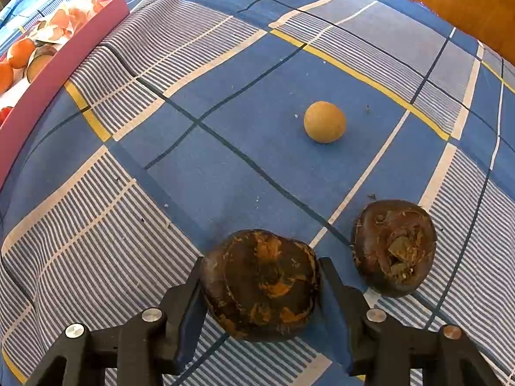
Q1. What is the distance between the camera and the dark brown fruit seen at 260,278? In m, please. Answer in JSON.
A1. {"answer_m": 0.095}

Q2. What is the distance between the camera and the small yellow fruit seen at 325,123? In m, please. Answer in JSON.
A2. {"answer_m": 0.140}

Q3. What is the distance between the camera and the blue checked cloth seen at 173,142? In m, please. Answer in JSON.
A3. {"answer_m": 0.152}

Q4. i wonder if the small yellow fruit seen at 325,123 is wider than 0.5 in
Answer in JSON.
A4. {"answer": true}

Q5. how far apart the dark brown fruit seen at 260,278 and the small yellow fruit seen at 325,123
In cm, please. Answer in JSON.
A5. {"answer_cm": 9.0}

